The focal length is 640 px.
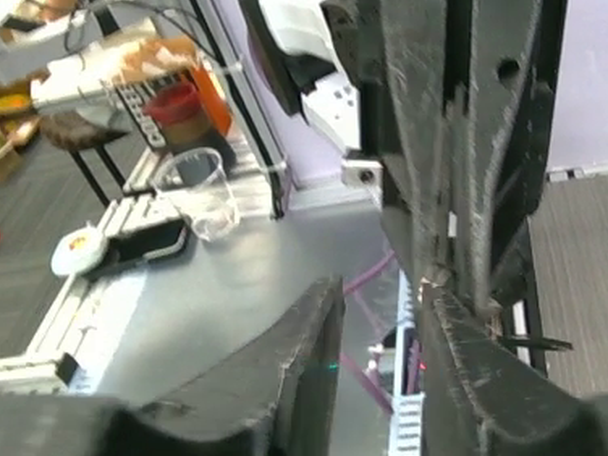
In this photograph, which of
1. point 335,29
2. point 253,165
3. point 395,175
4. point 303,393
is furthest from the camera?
point 253,165

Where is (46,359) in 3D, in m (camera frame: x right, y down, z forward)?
(-0.284, 0.146, 0.747)

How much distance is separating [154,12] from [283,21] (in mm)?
242

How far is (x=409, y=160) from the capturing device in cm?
18.3

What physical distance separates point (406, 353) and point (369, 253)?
0.154 meters

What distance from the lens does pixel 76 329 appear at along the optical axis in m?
0.811

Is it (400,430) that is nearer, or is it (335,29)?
(335,29)

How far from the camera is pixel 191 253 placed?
2.777ft

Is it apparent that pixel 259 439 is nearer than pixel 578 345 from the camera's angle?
Yes

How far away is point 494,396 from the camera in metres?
0.078

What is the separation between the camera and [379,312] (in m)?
0.657

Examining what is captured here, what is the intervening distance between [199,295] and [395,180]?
23.26 inches

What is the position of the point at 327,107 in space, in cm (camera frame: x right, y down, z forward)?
(2.1, -10.6, 55.7)

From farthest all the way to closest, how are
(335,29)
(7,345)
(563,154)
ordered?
(7,345)
(563,154)
(335,29)

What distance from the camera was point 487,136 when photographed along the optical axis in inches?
7.07

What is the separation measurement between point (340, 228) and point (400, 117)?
593mm

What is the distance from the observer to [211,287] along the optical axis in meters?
0.783

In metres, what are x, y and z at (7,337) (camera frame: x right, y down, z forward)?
(-0.960, 0.356, 2.210)

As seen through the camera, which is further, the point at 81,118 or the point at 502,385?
the point at 81,118

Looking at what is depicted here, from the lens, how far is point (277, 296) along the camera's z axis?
73.2cm

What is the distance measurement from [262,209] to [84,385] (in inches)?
11.84

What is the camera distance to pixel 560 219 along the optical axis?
665 millimetres

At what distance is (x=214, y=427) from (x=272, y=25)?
513 mm
